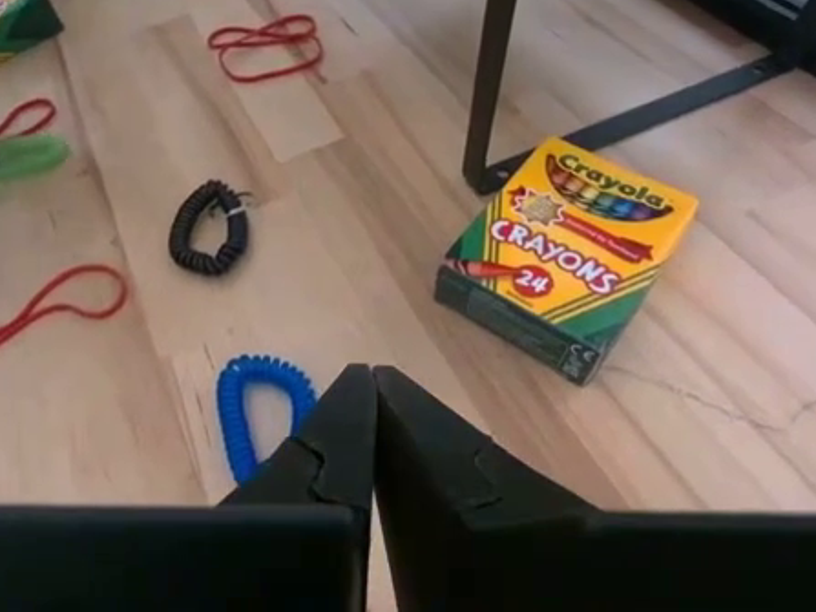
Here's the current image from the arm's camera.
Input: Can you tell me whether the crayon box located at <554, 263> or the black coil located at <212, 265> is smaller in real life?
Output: the black coil
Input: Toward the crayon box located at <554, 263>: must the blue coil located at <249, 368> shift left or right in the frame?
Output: right
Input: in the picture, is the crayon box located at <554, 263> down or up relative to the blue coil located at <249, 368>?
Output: up
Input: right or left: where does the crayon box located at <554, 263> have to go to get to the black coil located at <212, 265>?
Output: left
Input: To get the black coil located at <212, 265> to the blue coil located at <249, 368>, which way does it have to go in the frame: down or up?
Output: down
